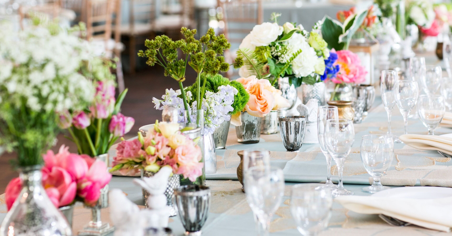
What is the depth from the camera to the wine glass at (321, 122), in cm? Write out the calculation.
Edge pixels: (328, 105), (326, 186)
True span across the line of sight ≈ 21.2 cm
Apparent span = sqrt((328 - 326)^2 + (186 - 105)^2) = 81 px
Focal length ≈ 960 px
Depth = focal length * true span / apparent span = 960 * 21.2 / 81 = 251.3 cm
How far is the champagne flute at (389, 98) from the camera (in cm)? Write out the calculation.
Edge pixels: (389, 69), (389, 134)
True span across the line of sight ≈ 20.3 cm
Apparent span = 134 - 69 = 65 px
Depth = focal length * true span / apparent span = 960 * 20.3 / 65 = 299.8 cm
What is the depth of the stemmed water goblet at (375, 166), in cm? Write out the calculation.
Edge pixels: (375, 134), (375, 192)
True span across the line of sight ≈ 14.7 cm
Apparent span = 192 - 134 = 58 px
Depth = focal length * true span / apparent span = 960 * 14.7 / 58 = 243.3 cm
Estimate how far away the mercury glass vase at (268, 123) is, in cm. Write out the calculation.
Edge pixels: (271, 110), (271, 133)
True span across the line of sight ≈ 7.7 cm
Apparent span = 133 - 110 = 23 px
Depth = focal length * true span / apparent span = 960 * 7.7 / 23 = 321.4 cm
